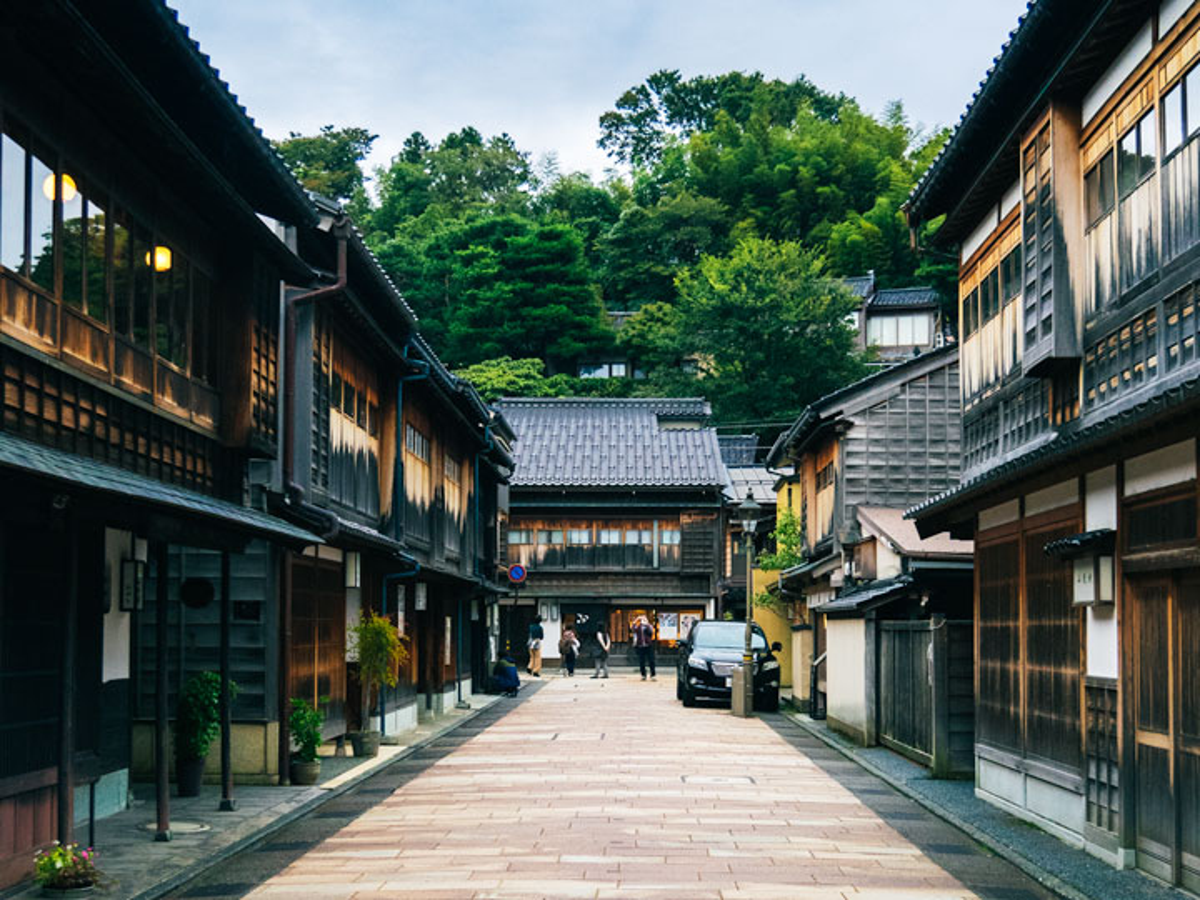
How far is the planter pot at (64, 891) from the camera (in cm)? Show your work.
Edge pixels: (40, 894), (96, 890)
True size ≈ 40.5 cm
Apparent size = √((96 - 40)² + (894 - 890)²) = 56 px
Focal length ≈ 1390 px
Distance from the camera = focal length · true size / apparent size = 1390 · 40.5 / 56 = 1005.3 cm
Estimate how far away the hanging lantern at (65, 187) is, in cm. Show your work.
Edge pixels: (42, 187), (77, 187)
True size ≈ 28.7 cm
Apparent size = 77 - 42 = 35 px
Distance from the camera = focal length · true size / apparent size = 1390 · 28.7 / 35 = 1139.8 cm
